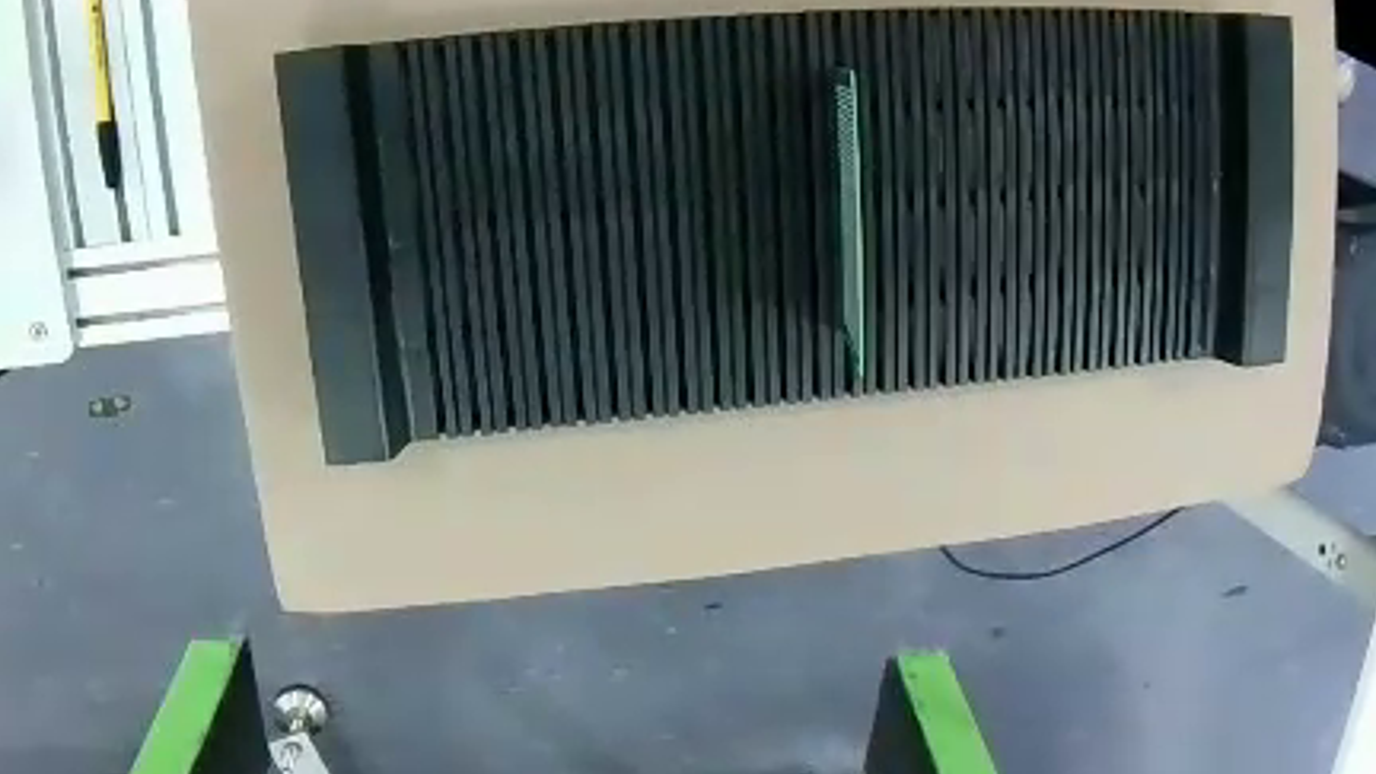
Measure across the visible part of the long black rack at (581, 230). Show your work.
Actual span ≈ 17.9 cm
Opposite edges: (779, 13), (822, 399)
Span in the image = √((822 − 779)² + (399 − 13)²) = 388 px
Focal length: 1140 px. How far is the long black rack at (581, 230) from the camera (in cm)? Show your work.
Distance from the camera = focal length × actual span / span in the image = 1140 × 17.9 / 388 = 52.6 cm
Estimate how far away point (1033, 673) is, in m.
1.667
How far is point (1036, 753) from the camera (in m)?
1.714
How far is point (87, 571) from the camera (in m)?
1.506
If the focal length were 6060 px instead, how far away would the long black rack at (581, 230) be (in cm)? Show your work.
Distance from the camera = focal length × actual span / span in the image = 6060 × 17.9 / 388 = 279.6 cm
